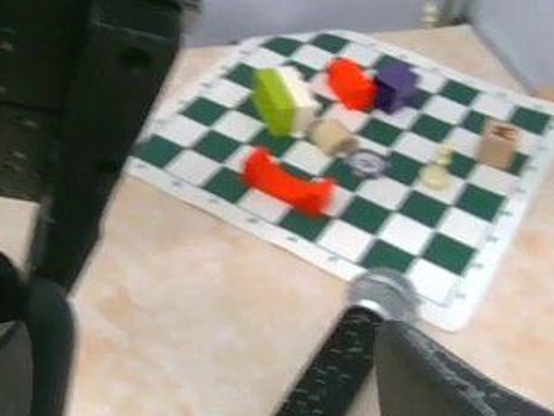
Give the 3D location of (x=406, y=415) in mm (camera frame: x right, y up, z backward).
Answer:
(20, -33, -125)

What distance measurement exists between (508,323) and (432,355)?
1.632 feet

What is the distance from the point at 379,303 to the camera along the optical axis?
53.3cm

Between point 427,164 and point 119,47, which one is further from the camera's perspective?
point 427,164

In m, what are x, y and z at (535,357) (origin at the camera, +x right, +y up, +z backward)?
(0.186, -0.109, -0.571)

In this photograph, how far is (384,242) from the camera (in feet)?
2.089

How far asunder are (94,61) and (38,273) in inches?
2.30

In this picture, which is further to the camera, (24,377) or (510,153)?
(510,153)

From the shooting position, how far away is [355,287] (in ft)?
1.793

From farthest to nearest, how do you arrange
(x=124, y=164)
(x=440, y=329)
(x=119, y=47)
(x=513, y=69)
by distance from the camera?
(x=513, y=69) → (x=440, y=329) → (x=124, y=164) → (x=119, y=47)

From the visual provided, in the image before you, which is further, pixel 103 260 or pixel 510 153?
pixel 510 153

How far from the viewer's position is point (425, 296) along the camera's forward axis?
599 millimetres

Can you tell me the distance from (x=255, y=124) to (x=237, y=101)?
0.038 m

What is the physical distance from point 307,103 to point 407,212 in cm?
13.8

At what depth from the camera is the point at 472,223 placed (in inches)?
26.23

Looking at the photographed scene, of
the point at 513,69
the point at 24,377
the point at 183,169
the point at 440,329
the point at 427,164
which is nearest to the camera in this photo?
the point at 24,377

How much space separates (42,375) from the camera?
18.0cm

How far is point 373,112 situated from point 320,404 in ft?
1.209

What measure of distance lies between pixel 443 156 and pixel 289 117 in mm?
146

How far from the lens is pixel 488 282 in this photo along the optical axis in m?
0.620

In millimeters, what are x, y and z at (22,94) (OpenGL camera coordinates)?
(-68, 31, -205)

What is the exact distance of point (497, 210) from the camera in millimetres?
683

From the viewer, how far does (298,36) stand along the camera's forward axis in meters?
0.853
